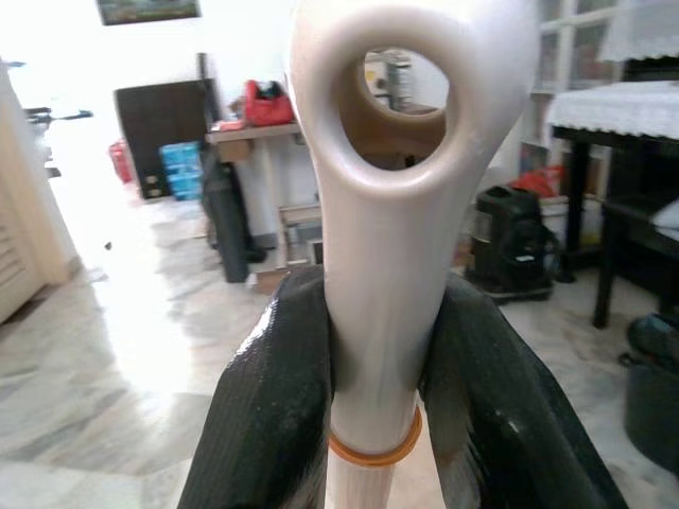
the depth at the spot at pixel (138, 463)? In inches, please. Return JSON. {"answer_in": 42.1}
the depth at the spot at pixel (441, 266)? In inches, please. Return JSON. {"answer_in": 2.7}
the depth at the spot at pixel (331, 316)? In inches, please. Return JSON. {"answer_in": 3.0}
the depth at the spot at pixel (407, 396)? In inches, please. Return JSON. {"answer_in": 3.5}
the depth at the spot at pixel (452, 317)? In inches, please. Return JSON. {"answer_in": 3.0}
the depth at the spot at pixel (494, 309)? In inches, please. Return JSON. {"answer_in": 3.1}
